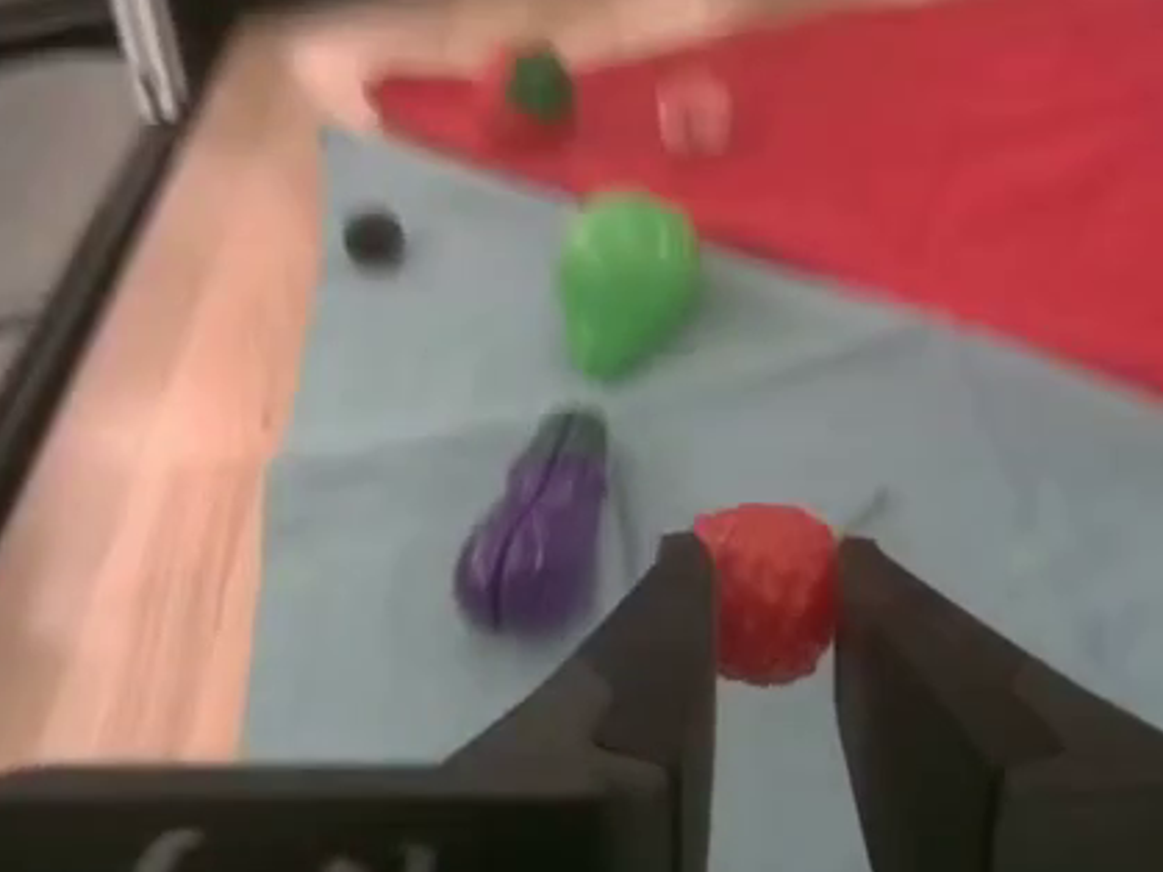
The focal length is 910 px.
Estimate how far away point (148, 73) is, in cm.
49.4
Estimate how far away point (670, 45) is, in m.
0.45
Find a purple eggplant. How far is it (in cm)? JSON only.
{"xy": [523, 573], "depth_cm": 22.8}
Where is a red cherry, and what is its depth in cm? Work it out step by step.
Position in the image: (770, 542)
Edge pixels: (759, 505), (791, 682)
Size in pixels = √((791 - 759)² + (682 - 505)²) = 180 px
True size ≈ 2.0 cm
Distance = focal length × true size / size in pixels = 910 × 2.0 / 180 = 10.1 cm
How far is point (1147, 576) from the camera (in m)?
0.23
